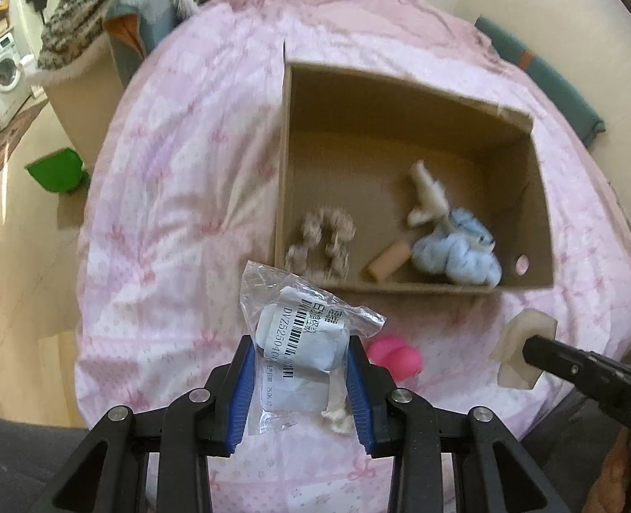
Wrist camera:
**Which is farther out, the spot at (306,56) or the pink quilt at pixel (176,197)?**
the spot at (306,56)

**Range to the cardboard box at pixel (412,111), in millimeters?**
approx. 250 millimetres

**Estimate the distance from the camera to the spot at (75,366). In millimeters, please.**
approx. 175 millimetres

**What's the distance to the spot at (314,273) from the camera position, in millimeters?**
approx. 272 millimetres

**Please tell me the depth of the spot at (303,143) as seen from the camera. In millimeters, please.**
approx. 297 millimetres

